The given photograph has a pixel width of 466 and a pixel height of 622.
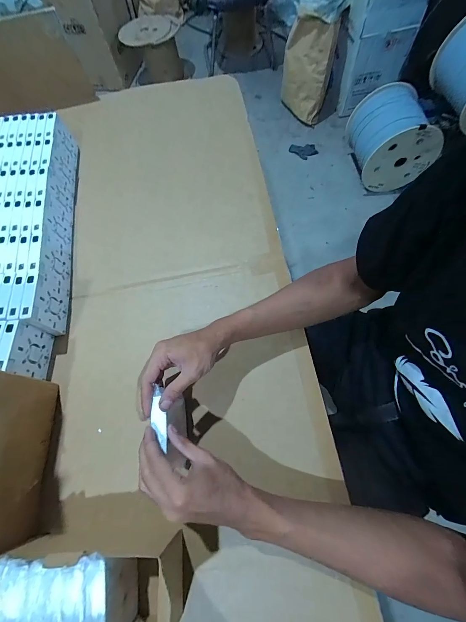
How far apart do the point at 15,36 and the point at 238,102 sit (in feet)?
1.695

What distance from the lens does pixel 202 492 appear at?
0.304 m

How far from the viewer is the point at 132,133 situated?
76.7 centimetres

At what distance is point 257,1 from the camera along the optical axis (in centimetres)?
175.4

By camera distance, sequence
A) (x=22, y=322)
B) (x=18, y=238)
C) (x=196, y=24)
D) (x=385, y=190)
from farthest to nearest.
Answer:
1. (x=196, y=24)
2. (x=385, y=190)
3. (x=18, y=238)
4. (x=22, y=322)

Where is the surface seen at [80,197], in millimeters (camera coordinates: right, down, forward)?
(-433, -322, 784)

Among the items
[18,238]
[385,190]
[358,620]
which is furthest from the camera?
[385,190]

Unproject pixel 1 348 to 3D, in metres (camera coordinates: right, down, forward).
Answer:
(-0.353, 0.057, 0.422)

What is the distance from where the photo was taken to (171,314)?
1.727ft

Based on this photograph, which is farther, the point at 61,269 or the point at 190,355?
the point at 61,269

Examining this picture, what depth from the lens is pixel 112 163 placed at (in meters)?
0.786

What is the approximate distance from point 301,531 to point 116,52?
7.979ft

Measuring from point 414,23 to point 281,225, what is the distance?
1.169 m

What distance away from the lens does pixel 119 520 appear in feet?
1.273

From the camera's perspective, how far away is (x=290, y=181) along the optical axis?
1542mm

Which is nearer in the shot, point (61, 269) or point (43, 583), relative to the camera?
point (43, 583)

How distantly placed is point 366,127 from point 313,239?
57.8 cm

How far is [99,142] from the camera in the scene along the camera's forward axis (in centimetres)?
76.6

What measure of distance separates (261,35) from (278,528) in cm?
270.0

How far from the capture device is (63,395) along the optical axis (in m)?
0.468

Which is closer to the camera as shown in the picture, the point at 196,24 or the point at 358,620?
the point at 358,620

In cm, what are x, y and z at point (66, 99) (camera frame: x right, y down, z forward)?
(-46.4, -58.8, 77.0)

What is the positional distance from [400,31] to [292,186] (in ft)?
2.844
